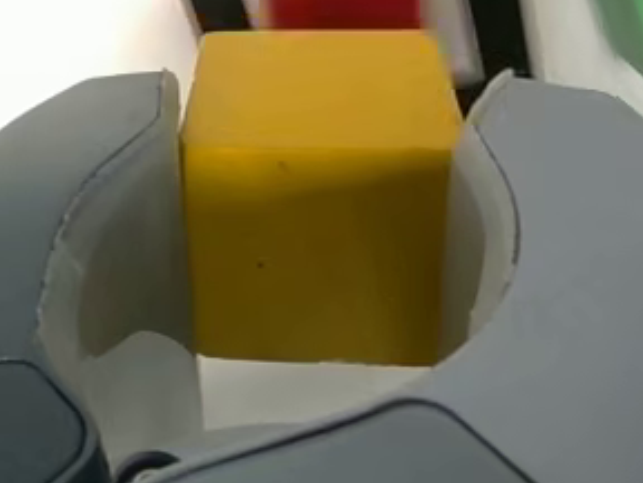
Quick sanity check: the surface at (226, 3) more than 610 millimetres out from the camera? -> no
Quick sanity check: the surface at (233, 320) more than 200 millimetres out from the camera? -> no
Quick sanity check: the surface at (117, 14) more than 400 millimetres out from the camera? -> no
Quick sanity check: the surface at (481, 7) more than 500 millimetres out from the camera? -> no
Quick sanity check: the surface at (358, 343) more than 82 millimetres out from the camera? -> yes
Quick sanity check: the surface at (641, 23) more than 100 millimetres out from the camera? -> yes
